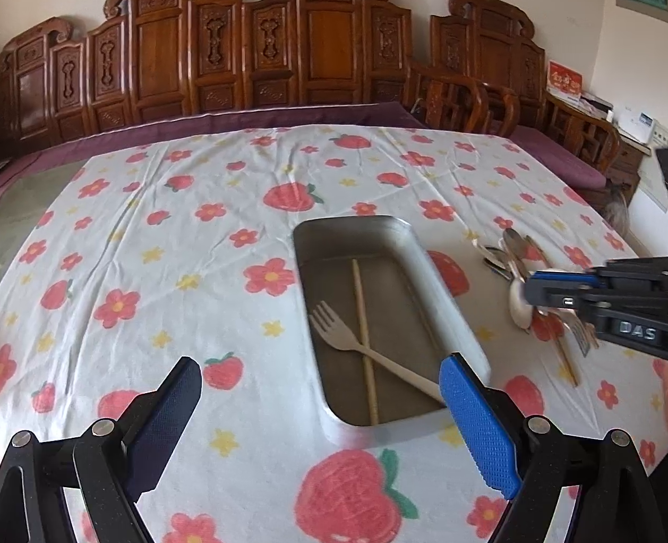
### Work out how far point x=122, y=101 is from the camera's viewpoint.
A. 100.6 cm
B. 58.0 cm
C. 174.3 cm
A. 100.6 cm

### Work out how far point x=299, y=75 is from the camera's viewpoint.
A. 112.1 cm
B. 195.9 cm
A. 112.1 cm

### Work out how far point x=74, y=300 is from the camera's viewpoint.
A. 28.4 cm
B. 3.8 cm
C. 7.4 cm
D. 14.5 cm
A. 28.4 cm

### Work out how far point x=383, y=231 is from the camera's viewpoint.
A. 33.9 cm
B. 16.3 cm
A. 33.9 cm

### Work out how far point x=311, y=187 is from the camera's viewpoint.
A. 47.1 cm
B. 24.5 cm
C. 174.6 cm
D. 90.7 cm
A. 47.1 cm

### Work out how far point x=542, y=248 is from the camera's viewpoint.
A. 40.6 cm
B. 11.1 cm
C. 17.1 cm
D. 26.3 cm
A. 40.6 cm

